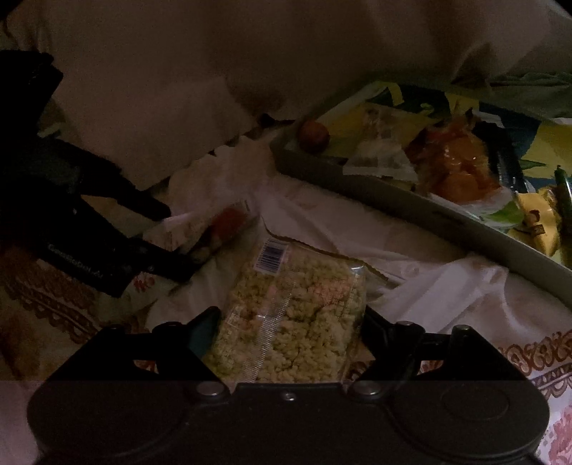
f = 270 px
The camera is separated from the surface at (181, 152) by 26.9 cm.
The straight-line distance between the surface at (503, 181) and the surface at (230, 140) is 31.0 cm.
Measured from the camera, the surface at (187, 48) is 29.7 cm away.
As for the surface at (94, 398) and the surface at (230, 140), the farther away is the surface at (230, 140).
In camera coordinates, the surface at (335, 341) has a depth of 11.6 cm.
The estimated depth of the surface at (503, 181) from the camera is 19.5 cm.
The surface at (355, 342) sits 11.8 cm from the camera.
